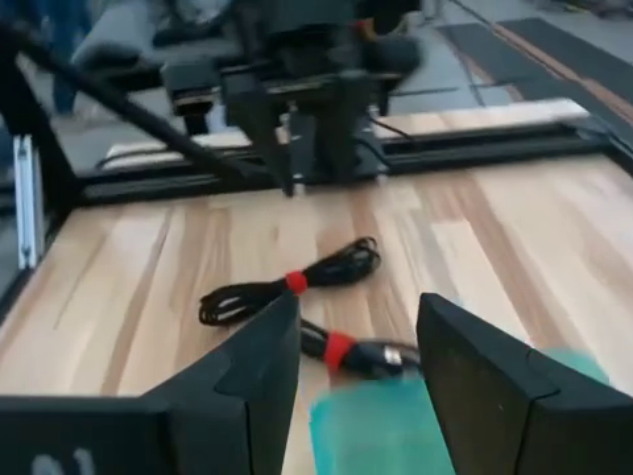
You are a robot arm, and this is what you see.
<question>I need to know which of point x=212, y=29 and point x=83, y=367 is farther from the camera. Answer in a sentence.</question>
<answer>Between point x=212, y=29 and point x=83, y=367, the one lying at greater depth is point x=212, y=29.</answer>
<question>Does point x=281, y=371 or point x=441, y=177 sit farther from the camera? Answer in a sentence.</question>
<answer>Out of point x=281, y=371 and point x=441, y=177, the one further from the camera is point x=441, y=177.</answer>
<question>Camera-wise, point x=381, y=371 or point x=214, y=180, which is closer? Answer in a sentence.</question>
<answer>Weighing point x=381, y=371 against point x=214, y=180 for camera distance, the nearer is point x=381, y=371.</answer>
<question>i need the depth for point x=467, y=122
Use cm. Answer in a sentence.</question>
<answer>Point x=467, y=122 lies at roughly 64.8cm from the camera.</answer>
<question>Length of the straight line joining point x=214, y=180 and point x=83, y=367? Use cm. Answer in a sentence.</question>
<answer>A straight line from point x=214, y=180 to point x=83, y=367 would be 28.2cm long.</answer>
